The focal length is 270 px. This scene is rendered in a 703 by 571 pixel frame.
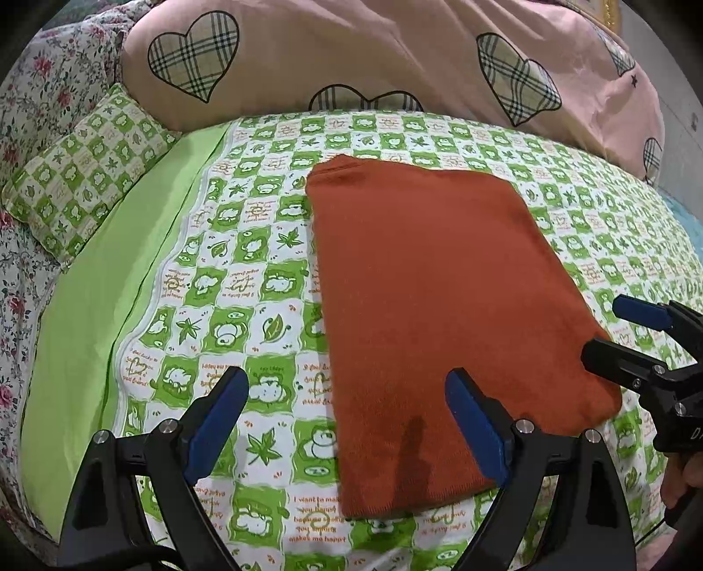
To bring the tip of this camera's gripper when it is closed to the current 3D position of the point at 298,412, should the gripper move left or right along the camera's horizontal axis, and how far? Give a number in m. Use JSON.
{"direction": "left", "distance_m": 0.032}

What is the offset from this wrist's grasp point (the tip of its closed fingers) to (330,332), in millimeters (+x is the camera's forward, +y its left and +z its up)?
(53, 11, 8)

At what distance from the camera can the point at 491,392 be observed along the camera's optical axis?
0.146m

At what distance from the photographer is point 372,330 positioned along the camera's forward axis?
0.179 metres

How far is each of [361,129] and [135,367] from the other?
42.7 cm

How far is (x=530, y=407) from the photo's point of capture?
0.138 meters

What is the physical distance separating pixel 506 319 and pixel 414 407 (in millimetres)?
94

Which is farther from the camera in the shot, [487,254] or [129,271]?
[129,271]

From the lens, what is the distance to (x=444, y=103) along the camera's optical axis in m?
0.375

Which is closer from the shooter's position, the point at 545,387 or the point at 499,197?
the point at 545,387

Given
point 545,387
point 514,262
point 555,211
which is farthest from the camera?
point 555,211

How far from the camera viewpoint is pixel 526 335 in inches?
6.41

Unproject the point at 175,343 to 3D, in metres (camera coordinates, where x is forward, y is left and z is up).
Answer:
(0.199, 0.149, -0.044)

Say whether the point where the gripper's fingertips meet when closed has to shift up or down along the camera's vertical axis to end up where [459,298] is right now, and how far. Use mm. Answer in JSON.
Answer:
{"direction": "up", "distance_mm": 32}

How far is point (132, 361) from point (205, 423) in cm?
17.5

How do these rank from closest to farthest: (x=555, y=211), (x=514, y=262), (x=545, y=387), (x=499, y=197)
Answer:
1. (x=545, y=387)
2. (x=514, y=262)
3. (x=499, y=197)
4. (x=555, y=211)

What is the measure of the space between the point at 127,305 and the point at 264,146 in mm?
294

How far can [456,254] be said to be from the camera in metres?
0.207

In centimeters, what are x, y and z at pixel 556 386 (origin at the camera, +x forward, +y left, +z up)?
(13.9, -14.8, -6.5)

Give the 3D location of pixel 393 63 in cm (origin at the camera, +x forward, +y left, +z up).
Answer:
(31.9, -7.6, 37.7)

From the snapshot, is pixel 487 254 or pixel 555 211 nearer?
pixel 487 254

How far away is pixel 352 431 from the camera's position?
5.70 inches

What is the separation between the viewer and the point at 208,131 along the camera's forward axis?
40.3cm

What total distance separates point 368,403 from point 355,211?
0.170 m

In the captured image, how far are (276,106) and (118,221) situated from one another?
338 mm

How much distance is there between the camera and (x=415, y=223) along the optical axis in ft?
0.754

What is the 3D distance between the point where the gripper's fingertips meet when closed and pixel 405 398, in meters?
0.049
